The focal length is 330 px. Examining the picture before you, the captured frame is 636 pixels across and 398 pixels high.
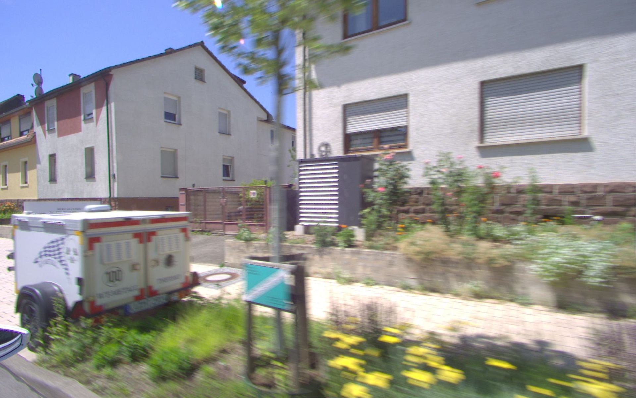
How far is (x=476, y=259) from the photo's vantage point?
178 inches

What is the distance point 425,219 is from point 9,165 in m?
28.6

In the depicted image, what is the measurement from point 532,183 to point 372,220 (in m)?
3.59

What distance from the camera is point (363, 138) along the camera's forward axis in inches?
339

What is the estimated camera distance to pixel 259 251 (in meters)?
6.61

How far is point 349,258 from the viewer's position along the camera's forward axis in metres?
5.55

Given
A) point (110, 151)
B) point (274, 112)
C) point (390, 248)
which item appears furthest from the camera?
point (110, 151)

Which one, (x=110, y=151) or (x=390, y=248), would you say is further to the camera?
(x=110, y=151)

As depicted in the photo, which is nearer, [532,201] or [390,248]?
[390,248]

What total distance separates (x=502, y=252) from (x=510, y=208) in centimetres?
277

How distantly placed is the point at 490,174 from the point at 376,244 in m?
2.30

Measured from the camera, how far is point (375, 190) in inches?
276

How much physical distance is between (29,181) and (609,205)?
28.3 metres

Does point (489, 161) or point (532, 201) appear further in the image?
point (489, 161)

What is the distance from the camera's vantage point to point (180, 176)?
1737 centimetres

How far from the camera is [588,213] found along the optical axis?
6.03 metres

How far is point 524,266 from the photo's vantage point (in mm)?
4231

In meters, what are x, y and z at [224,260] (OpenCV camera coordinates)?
(-2.29, 1.30, 7.94)

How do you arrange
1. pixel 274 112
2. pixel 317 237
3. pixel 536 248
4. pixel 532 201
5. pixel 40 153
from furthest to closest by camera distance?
pixel 40 153 > pixel 532 201 > pixel 317 237 > pixel 536 248 > pixel 274 112

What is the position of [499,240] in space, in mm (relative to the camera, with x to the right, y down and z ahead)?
(3384, 632, 6092)

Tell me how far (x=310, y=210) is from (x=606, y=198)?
5.52 metres

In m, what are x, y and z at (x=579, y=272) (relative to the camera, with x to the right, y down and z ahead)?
(3.10, 0.77, 3.86)

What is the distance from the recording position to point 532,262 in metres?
4.25
